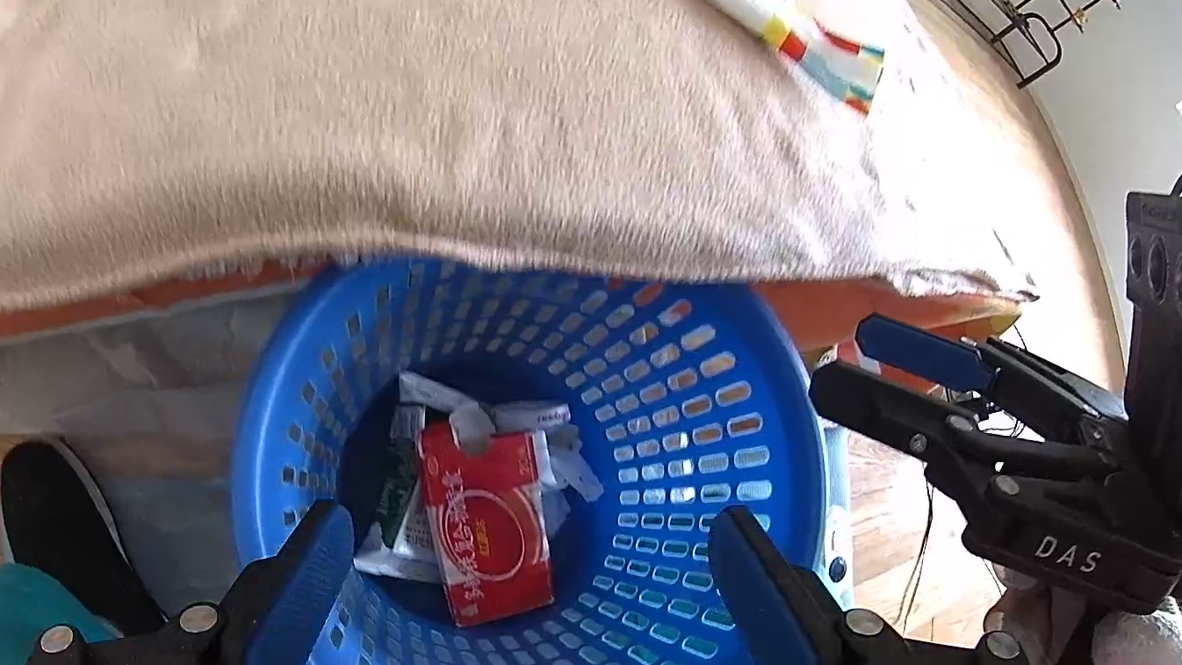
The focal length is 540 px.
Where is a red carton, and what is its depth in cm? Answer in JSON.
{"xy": [486, 500], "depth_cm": 36.1}
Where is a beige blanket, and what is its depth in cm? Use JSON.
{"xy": [257, 36], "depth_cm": 13.2}
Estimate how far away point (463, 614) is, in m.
0.357
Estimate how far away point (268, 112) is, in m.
0.128
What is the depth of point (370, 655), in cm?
20.9
